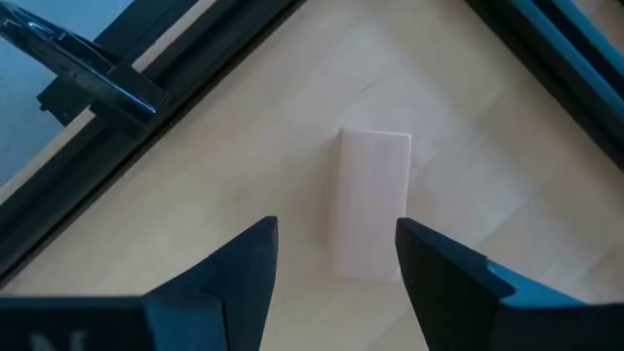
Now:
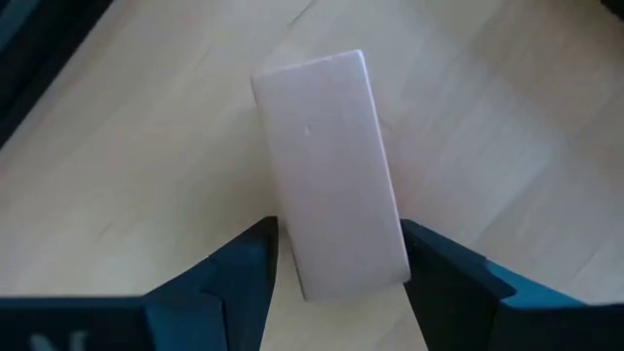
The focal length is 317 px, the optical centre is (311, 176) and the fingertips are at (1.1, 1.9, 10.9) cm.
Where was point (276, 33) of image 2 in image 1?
[351, 95]
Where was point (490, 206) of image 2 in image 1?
[483, 227]
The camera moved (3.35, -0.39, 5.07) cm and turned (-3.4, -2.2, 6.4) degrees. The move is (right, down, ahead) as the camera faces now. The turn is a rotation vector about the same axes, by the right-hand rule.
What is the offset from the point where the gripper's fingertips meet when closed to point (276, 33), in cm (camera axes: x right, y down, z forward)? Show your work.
Same point in image 1: (351, 95)
Lens distortion: small
Without the rotation = (351, 95) rotated by (3.4, 2.2, -6.4) degrees = (354, 69)
Disparity in x = 354 − 276 = 78 px
Pixels from centre = 354 − 311 = 43 px
Depth = (focal length × move right − pixels from centre × move ahead) / disparity = (317 × 3.35 − 43 × 5.07) / 78 = (1061.95 − 218.01) / 78 = 843.94 / 78 = 10.8 cm
Right of the camera = (x − centre x) × depth / focal length = (276 − 311) × 10.8 / 317 = -1.2 cm
Down from the camera = (y − centre y) × depth / focal length = (33 − 176) × 10.8 / 317 = -4.9 cm
From the fingertips = (right, down, depth) − fingertips = (-1.2, -4.9, 10.8) − (1.1, 1.9, 10.9) = (-2.3, -6.8, -0.1) cm
Would the fingertips close on that exact spot? no
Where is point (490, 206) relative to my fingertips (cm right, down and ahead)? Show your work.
Same point in image 1: (483, 227)
Lens distortion: small
Without the rotation = (483, 227) rotated by (3.4, 2.2, -6.4) degrees = (502, 188)
Disparity in y = 188 − 206 = -18 px
Pixels from centre = 188 − 176 = 12 px
Depth = (focal length × move down − pixels from centre × move ahead) / disparity = (317 × (-0.39) − 12 × 5.07) / (-18) = (-123.63 − 60.84) / (-18) = -184.47 / (-18) = 10.2 cm
Right of the camera = (x − centre x) × depth / focal length = (490 − 311) × 10.2 / 317 = 5.8 cm
Down from the camera = (y − centre y) × depth / focal length = (206 − 176) × 10.2 / 317 = 1.0 cm
From the fingertips = (right, down, depth) − fingertips = (5.8, 1.0, 10.2) − (1.1, 1.9, 10.9) = (4.7, -0.9, -0.7) cm
Would the fingertips close on that exact spot? maybe
